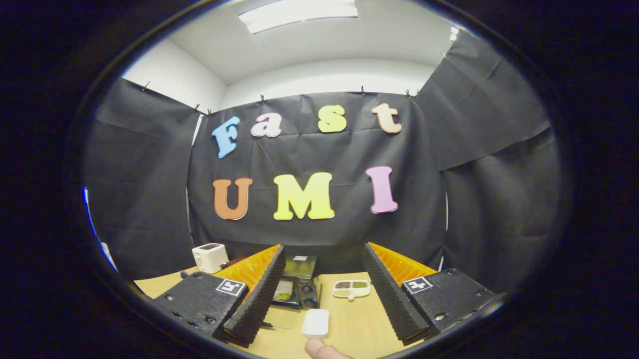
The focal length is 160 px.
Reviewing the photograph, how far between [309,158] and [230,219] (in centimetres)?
70.1

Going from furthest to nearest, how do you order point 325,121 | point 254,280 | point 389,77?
point 389,77, point 325,121, point 254,280

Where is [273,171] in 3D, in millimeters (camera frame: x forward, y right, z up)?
(1000, -308, 81)

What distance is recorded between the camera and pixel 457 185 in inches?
27.96

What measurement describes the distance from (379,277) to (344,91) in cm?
139.7

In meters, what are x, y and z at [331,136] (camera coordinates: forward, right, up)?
(1.028, 0.070, 0.347)

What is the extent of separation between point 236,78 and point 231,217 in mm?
2578

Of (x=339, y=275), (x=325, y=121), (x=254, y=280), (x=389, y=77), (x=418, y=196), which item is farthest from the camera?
(x=389, y=77)

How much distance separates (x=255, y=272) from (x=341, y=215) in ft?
2.759

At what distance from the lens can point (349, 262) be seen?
825 millimetres

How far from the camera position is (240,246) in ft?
2.868

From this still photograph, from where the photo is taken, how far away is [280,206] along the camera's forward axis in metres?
0.945

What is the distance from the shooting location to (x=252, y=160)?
1.004 meters

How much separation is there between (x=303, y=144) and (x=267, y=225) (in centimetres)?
63.4

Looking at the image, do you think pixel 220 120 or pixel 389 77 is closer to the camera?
pixel 220 120

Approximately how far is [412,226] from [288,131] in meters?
1.094

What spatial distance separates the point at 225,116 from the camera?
108.3 centimetres

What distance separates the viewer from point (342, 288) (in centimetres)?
53.6

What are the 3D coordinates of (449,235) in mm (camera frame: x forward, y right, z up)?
(736, 835, -386)

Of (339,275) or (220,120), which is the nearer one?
(339,275)

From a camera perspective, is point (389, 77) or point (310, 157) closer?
point (310, 157)

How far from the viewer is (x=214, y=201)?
936 mm

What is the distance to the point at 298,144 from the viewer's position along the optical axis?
1.037 meters
